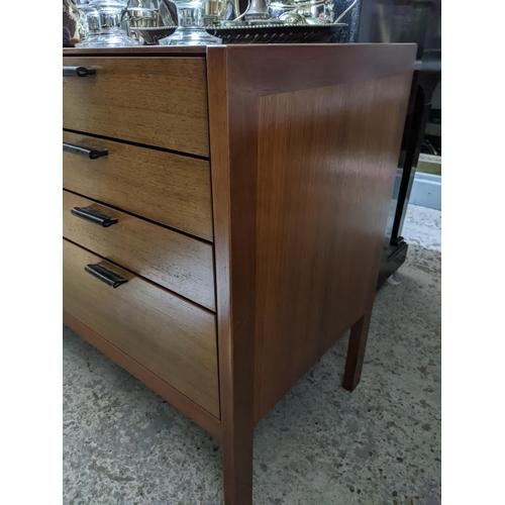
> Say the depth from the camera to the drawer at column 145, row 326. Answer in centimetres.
116.8 centimetres
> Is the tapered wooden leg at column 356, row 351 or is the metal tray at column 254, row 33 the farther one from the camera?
The tapered wooden leg
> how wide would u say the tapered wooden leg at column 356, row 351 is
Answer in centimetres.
3.7 centimetres
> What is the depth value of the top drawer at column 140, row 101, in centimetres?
96.7 centimetres
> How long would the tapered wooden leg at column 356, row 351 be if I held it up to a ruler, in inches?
7.3 inches
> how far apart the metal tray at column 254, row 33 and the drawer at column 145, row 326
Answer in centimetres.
54.3 centimetres
